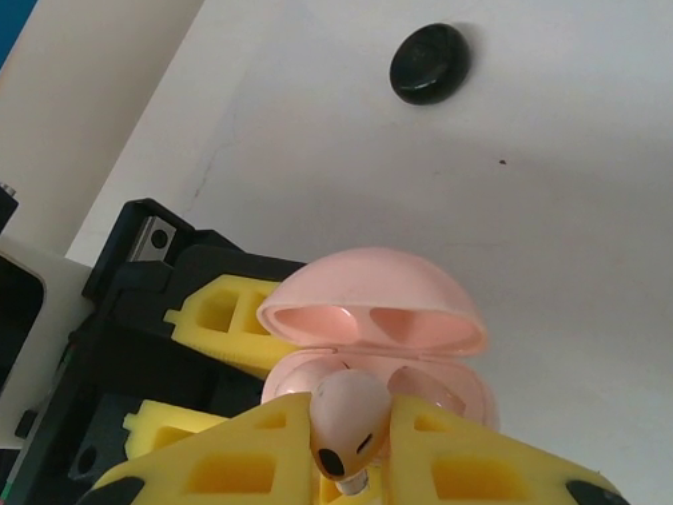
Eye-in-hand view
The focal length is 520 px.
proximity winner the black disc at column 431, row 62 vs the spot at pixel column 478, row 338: spot at pixel column 478, row 338
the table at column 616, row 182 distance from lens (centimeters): 22.0
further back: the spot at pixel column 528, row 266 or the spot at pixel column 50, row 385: spot at pixel column 528, row 266
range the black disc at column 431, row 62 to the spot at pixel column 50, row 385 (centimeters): 24.2
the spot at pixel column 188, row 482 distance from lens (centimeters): 6.7
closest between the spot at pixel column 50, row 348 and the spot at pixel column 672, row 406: spot at pixel column 50, row 348
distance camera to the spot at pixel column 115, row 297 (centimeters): 14.3
